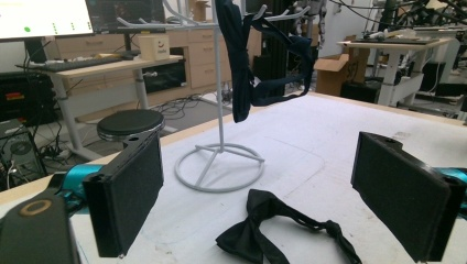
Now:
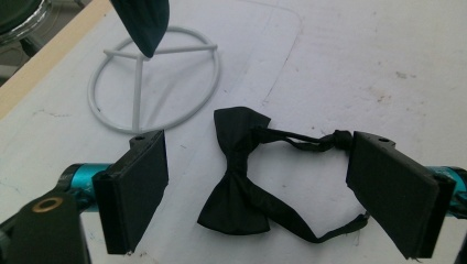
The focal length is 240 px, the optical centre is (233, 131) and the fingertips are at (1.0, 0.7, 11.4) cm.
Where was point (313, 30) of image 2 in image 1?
[331, 169]
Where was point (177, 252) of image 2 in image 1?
[193, 259]
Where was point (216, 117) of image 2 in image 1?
[249, 193]
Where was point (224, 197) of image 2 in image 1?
[238, 232]
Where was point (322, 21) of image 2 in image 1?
[339, 166]
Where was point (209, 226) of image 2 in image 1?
[222, 245]
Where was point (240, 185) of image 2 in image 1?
[252, 229]
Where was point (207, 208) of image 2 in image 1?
[224, 234]
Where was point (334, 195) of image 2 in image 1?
[319, 262]
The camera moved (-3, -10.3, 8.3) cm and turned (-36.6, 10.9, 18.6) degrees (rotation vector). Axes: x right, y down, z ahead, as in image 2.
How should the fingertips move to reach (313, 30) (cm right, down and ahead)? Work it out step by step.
Match in image 1: (331, 169)
Lens distortion: small
Corrected for the turn = (331, 169) rotated by (36.6, -10.9, -18.6) degrees = (271, -20)
Parallax in y = -20 − 30 = -50 px
Pixels from centre = -20 − 131 = -151 px
Depth = (focal length × move down − pixels from centre × move ahead) / parallax = (240 × (-10.3) − (-151) × 8.3) / (-50) = (-2472 − (-1253.3)) / (-50) = -1218.7 / (-50) = 24.4 cm
Right of the camera = (x − centre x) × depth / focal length = (313 − 233) × 24.4 / 240 = 8.1 cm
Down from the camera = (y − centre y) × depth / focal length = (30 − 131) × 24.4 / 240 = -10.3 cm
From the fingertips = (right, down, depth) − fingertips = (8.1, -10.3, 24.4) − (1.0, 0.7, 11.4) = (7.1, -11.0, 13.0) cm
Would the fingertips close on that exact spot? no
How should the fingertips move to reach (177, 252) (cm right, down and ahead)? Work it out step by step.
Match in image 1: (193, 259)
Lens distortion: small
Corrected for the turn = (193, 259) rotated by (36.6, -10.9, -18.6) degrees = (167, 111)
Parallax in y = 111 − 252 = -141 px
Pixels from centre = 111 − 131 = -20 px
Depth = (focal length × move down − pixels from centre × move ahead) / parallax = (240 × (-10.3) − (-20) × 8.3) / (-141) = (-2472 − (-166)) / (-141) = -2306 / (-141) = 16.4 cm
Right of the camera = (x − centre x) × depth / focal length = (177 − 233) × 16.4 / 240 = -3.8 cm
Down from the camera = (y − centre y) × depth / focal length = (252 − 131) × 16.4 / 240 = 8.3 cm
From the fingertips = (right, down, depth) − fingertips = (-3.8, 8.3, 16.4) − (1.0, 0.7, 11.4) = (-4.8, 7.6, 5.0) cm
Would the fingertips close on that exact spot? no
